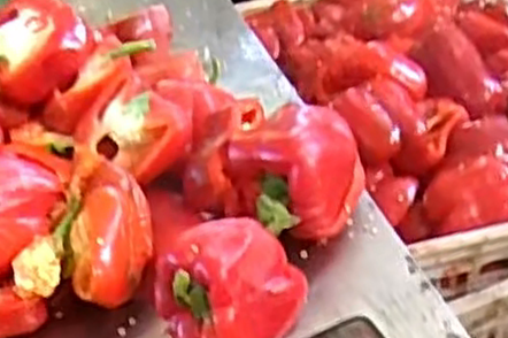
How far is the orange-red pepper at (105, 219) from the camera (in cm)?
61.6
